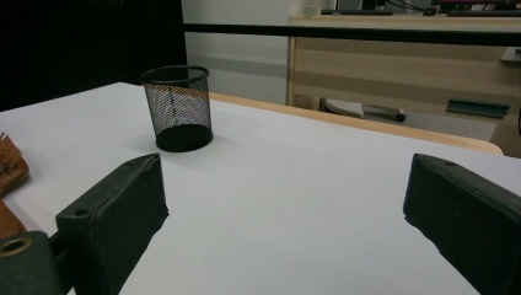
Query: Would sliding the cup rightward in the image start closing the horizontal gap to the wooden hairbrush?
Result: no
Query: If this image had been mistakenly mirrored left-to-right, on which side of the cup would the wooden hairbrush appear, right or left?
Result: right
